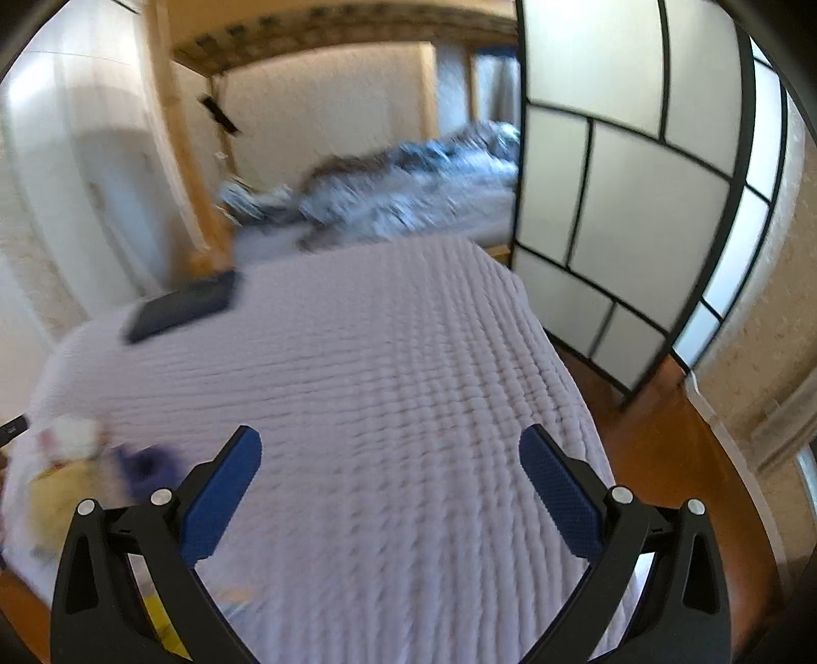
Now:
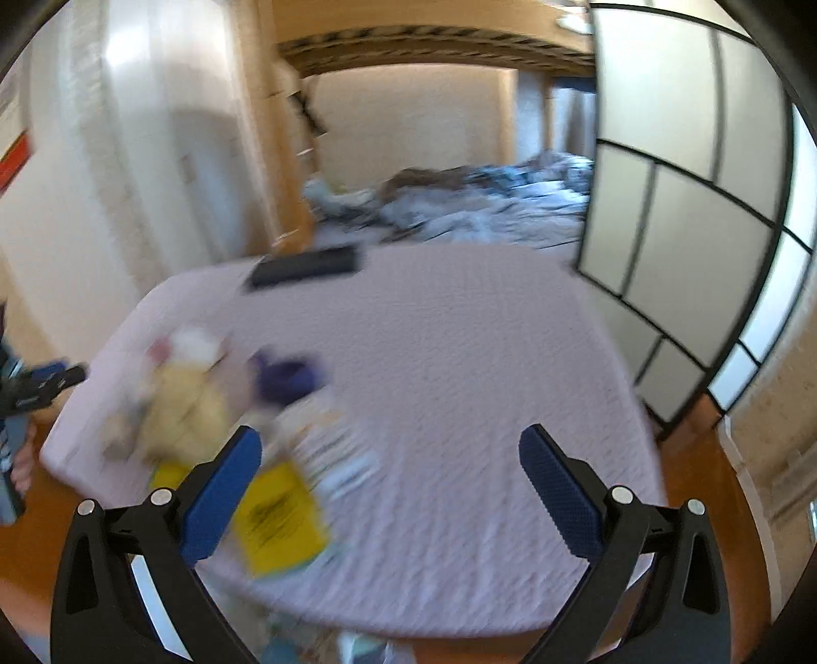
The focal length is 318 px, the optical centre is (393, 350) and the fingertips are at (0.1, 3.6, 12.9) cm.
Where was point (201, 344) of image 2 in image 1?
[77, 428]
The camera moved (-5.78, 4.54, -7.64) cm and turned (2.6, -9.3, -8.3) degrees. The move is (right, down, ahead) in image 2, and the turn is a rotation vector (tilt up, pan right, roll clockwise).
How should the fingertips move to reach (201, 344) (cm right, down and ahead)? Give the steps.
Same point in image 1: (77, 428)
Lens distortion: too large to triangulate
Estimated depth ~ 28.1 cm
Right of the camera ~ -19.4 cm
Down from the camera ~ -0.6 cm
Offset = (right, down, depth) - fingertips = (-19.4, -0.6, 28.1) - (0.1, 3.6, 12.9) = (-19.5, -4.2, 15.2) cm
Would the fingertips close on that exact spot? no
